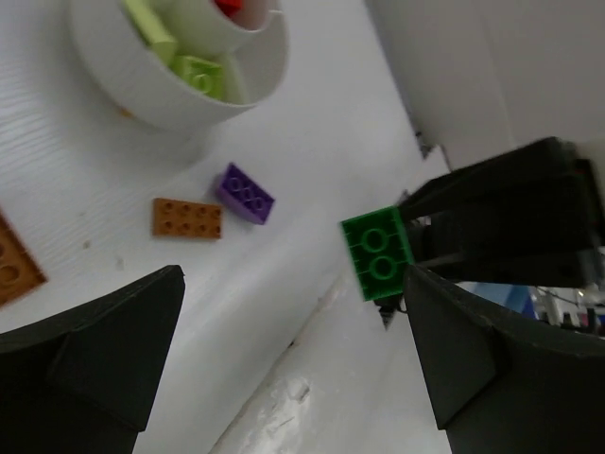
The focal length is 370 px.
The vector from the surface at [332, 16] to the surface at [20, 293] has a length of 515 millimeters.
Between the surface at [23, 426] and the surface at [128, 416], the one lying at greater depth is the surface at [128, 416].
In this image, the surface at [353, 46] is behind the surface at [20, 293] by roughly 337 millimeters.
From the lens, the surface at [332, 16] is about 535 millimeters away.
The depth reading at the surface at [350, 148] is 532 millimeters.
